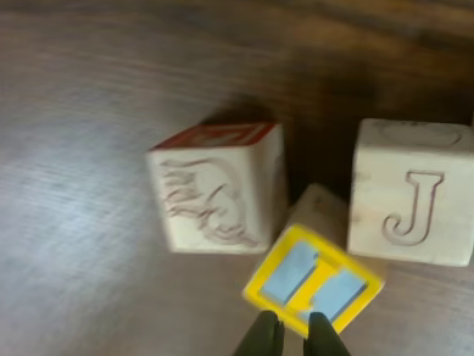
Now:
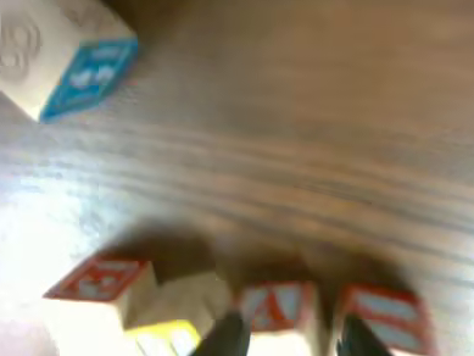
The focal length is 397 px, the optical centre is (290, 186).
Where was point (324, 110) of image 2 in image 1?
out of view
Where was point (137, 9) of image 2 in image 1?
out of view
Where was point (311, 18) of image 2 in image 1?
out of view
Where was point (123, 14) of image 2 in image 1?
out of view
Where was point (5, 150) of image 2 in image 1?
out of view
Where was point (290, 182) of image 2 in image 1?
out of view
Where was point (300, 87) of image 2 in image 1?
out of view
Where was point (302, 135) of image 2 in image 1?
out of view
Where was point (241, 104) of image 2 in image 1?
out of view
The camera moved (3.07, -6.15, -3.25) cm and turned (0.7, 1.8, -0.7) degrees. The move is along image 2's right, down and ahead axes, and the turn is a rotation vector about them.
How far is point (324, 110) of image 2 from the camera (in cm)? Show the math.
Same point in image 1: out of view, so can't triangulate
Depth by eye ≈ 12.3 cm
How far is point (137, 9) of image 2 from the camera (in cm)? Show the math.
Same point in image 1: out of view, so can't triangulate
Depth by eye ≈ 12.3 cm
